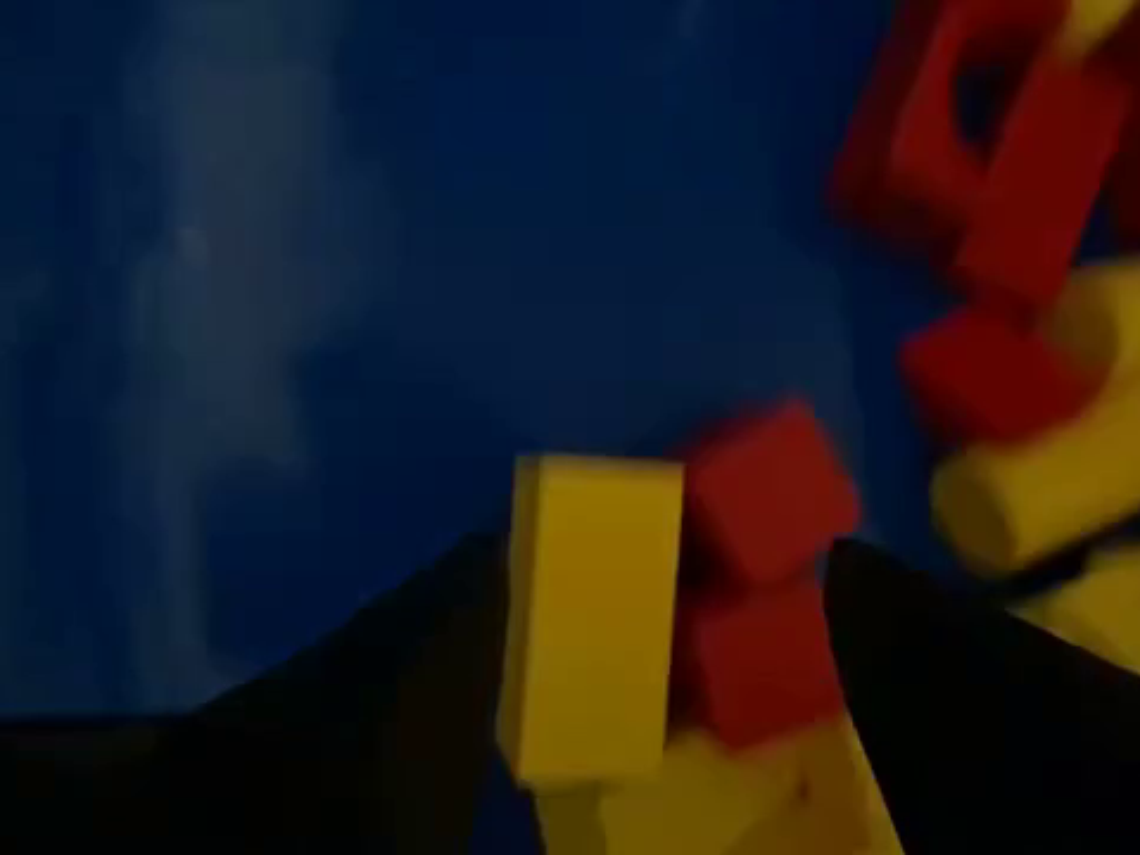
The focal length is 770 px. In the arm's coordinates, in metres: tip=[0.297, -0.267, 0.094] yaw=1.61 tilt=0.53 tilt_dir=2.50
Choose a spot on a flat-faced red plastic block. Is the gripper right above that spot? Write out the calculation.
Flat-faced red plastic block: pixel (773, 507)
Going straight down, the gripper lands at: (598, 542)
Offset right in the image: about 0.033 m
Offset up in the image: about 0.006 m
Image right, in the arm's axes = (cos(yaw), sin(yaw)) = (cos(1.61), sin(1.61)) = (-0.039, 0.999)
Image up, in the arm's axes = (-sin(yaw), cos(yaw)) = (-0.999, -0.039)
Move = offset right * image right + offset up * image up = 0.033 * (-0.039, 0.999) + 0.006 * (-0.999, -0.039) = (-0.007, 0.033) m
Target = tip + move = (0.297, -0.267) + (-0.007, 0.033) = (0.290, -0.234) m
Distance to move = sqrt((-0.007)^2 + 0.033^2) = 0.034 m
Lined up (within 0.02 m)? 0.034 >= 0.02, so no
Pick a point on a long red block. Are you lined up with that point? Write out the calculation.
Long red block: pixel (1058, 138)
Going straight down, the gripper lands at: (598, 542)
Offset right in the image: about 0.113 m
Offset up in the image: about 0.090 m
Image right, in the arm's axes = (cos(yaw), sin(yaw)) = (cos(1.61), sin(1.61)) = (-0.039, 0.999)
Image up, in the arm's axes = (-sin(yaw), cos(yaw)) = (-0.999, -0.039)
Move = offset right * image right + offset up * image up = 0.113 * (-0.039, 0.999) + 0.090 * (-0.999, -0.039) = (-0.094, 0.109) m
Target = tip + move = (0.297, -0.267) + (-0.094, 0.109) = (0.203, -0.158) m
Distance to move = sqrt((-0.094)^2 + 0.109^2) = 0.144 m
Lined up (within 0.02 m)? 0.144 >= 0.02, so no
